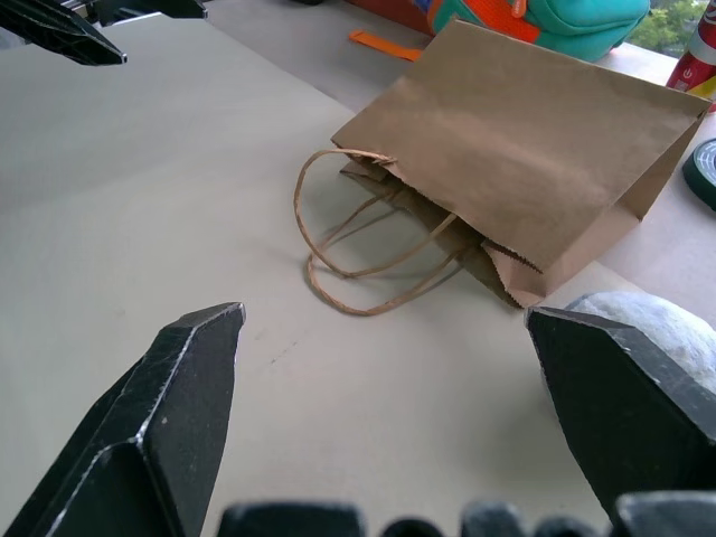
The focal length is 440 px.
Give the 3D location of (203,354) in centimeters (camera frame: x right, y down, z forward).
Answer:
(-2.6, 1.5, 7.7)

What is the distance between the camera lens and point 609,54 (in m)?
0.517

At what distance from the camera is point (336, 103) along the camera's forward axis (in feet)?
1.443

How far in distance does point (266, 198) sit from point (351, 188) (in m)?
0.065

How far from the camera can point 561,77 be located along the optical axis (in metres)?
0.285

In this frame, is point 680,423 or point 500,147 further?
point 500,147

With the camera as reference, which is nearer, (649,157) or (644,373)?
(644,373)

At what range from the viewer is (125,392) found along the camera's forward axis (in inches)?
2.52

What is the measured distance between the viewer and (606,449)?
0.074m

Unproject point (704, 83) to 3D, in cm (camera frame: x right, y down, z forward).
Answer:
(32.5, -17.1, 40.1)

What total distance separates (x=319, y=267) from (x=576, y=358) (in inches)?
8.34

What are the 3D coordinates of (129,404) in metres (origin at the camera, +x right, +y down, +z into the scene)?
(-0.031, 0.019, 0.062)

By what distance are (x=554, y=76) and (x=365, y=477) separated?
270mm

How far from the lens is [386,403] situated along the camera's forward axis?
220 millimetres

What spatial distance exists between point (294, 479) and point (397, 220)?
182mm

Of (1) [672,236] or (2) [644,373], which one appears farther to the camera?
(1) [672,236]

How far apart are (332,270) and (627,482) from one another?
222 mm

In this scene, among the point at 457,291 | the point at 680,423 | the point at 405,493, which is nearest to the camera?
the point at 680,423

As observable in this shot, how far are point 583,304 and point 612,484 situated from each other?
155 millimetres

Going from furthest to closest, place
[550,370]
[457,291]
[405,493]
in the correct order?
1. [457,291]
2. [405,493]
3. [550,370]

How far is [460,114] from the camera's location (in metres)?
0.309

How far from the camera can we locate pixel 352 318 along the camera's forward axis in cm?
25.8

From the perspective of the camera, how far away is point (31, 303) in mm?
273
